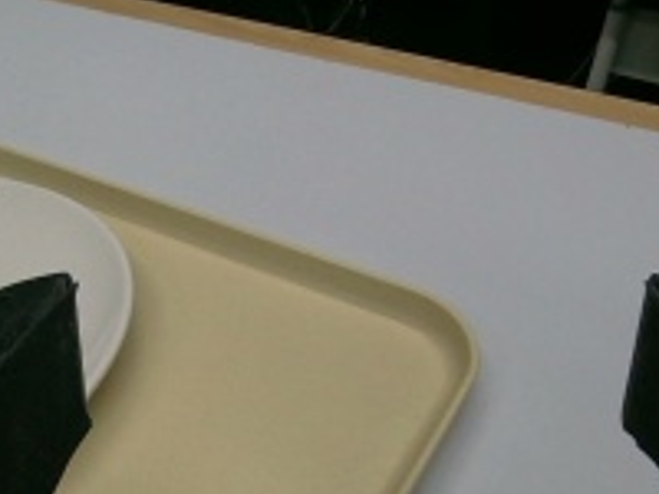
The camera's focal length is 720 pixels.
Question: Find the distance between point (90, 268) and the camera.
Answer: 29.4 cm

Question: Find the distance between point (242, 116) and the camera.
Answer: 43.0 cm

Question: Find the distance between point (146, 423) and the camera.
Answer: 24.0 cm

